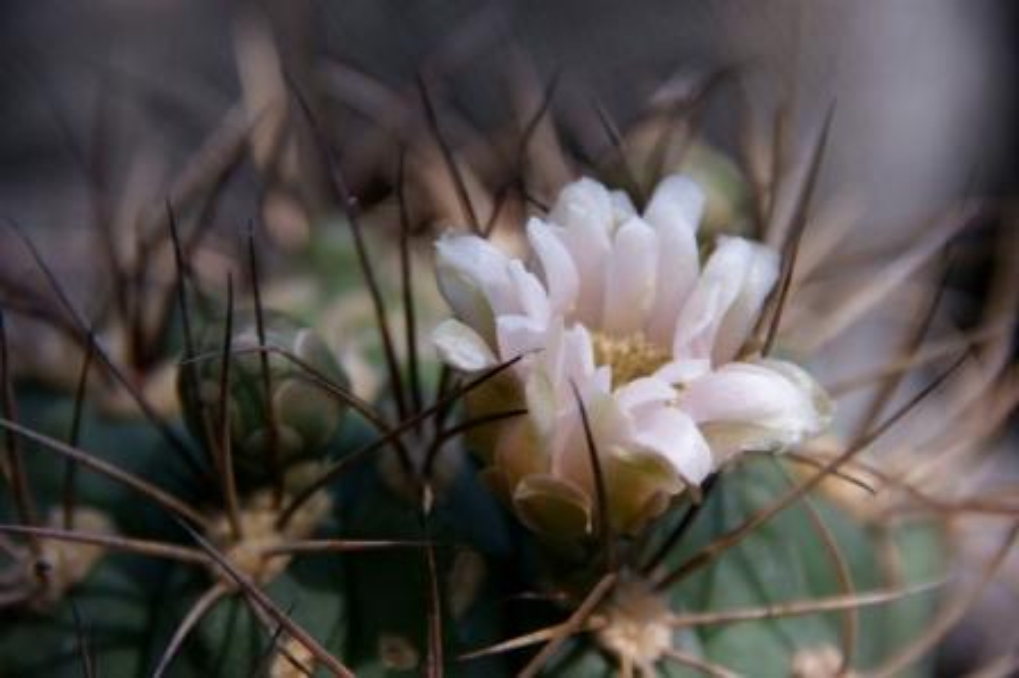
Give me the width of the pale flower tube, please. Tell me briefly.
4.0cm, roughly.

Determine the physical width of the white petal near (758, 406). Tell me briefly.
Around 0.8cm across.

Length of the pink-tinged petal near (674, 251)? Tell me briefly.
Probably 1.7cm.

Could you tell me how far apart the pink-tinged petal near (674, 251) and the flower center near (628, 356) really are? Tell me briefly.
roughly 1.1cm

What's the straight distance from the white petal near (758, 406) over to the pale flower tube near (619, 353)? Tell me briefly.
Around 1.9cm, point to point.

